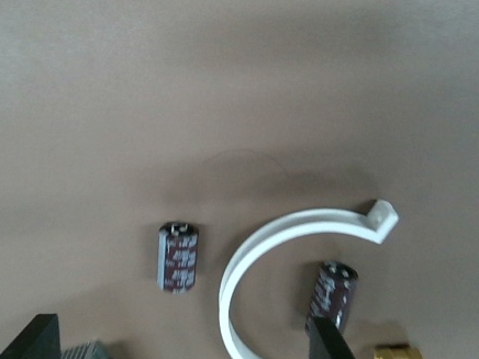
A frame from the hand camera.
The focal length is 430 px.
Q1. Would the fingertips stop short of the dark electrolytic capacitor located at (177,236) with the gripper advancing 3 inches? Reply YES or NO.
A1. YES

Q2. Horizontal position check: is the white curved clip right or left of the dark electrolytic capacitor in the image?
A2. right

